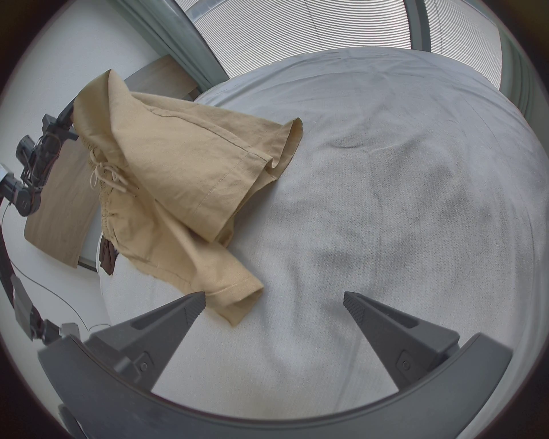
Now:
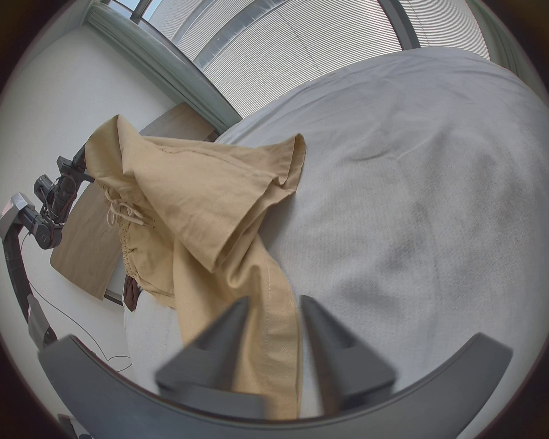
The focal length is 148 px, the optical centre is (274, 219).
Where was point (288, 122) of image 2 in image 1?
[279, 94]
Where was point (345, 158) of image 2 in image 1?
[326, 142]
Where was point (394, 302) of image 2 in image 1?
[346, 256]
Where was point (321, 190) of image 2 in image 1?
[302, 167]
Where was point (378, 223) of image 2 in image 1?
[342, 200]
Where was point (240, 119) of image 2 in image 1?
[227, 79]
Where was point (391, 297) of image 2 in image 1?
[345, 252]
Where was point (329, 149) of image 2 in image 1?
[314, 131]
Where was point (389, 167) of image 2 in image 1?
[360, 158]
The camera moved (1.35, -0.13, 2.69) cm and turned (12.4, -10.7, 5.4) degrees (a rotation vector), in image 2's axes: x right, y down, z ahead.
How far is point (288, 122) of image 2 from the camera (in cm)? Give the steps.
Match in image 1: (279, 94)
Lens distortion: too large to triangulate
Estimated depth ≈ 31.6 cm
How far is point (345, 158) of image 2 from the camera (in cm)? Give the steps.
Match in image 1: (326, 142)
Lens distortion: too large to triangulate
Estimated depth ≈ 13.9 cm
